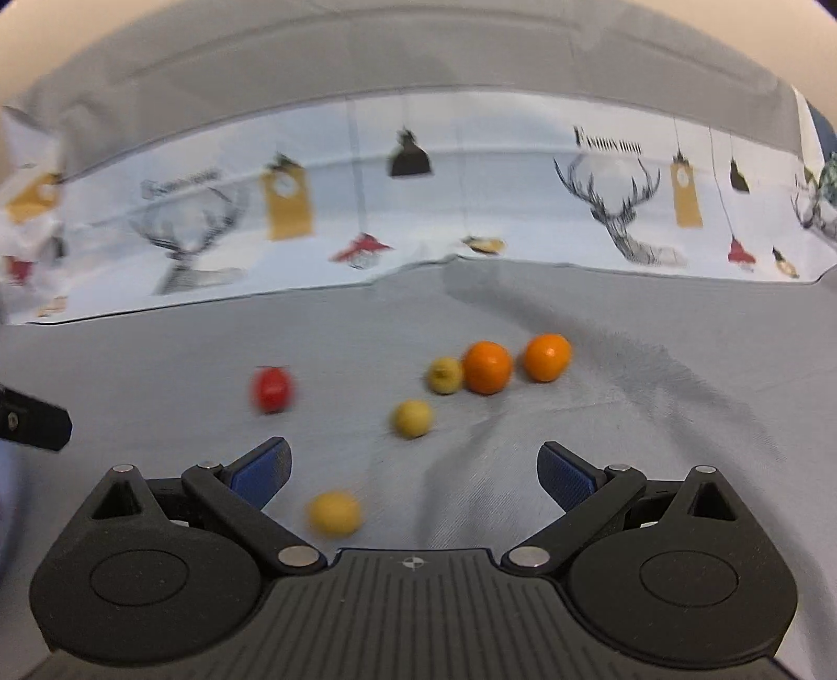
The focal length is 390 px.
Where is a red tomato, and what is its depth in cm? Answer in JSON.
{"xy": [272, 390], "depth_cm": 25.4}
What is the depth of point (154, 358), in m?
0.31
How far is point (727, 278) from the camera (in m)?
0.43
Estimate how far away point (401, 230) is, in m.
0.47
